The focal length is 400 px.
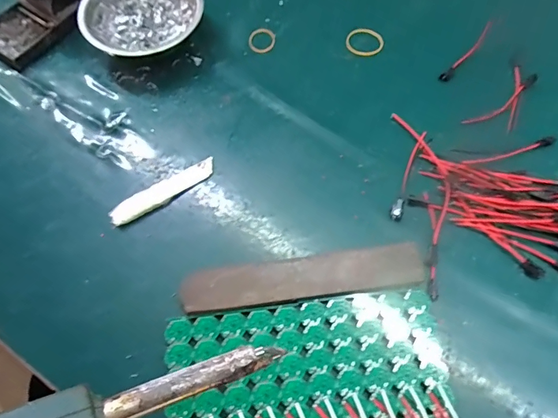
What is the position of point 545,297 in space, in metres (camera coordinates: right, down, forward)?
(0.227, 0.076, 0.341)

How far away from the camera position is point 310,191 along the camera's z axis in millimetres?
383

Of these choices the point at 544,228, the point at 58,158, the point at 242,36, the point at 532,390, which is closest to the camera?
the point at 532,390

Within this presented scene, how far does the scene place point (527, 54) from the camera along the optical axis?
43.3cm

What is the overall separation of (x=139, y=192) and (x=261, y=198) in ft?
0.377

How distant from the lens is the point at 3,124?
44.4cm

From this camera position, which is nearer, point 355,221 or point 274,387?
point 274,387

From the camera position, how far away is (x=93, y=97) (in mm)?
432

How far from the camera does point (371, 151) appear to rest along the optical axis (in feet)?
1.318

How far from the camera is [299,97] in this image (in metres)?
0.425

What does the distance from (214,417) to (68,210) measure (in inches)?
8.99

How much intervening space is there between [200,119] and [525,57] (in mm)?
353

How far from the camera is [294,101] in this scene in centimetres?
42.3

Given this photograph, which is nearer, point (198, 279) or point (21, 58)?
point (198, 279)

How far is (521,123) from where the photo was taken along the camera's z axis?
1.331ft

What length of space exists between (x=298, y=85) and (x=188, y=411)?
323 mm

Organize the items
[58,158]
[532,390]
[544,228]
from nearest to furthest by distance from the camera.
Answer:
[532,390]
[544,228]
[58,158]

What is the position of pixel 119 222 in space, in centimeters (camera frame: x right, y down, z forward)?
(-14.6, 1.3, 37.2)

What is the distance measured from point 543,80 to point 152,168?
0.413 metres

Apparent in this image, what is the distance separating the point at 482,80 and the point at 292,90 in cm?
20.0

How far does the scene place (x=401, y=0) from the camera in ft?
1.539

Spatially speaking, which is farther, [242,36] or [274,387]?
[242,36]

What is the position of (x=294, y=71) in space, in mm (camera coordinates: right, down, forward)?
(16, -149, 440)
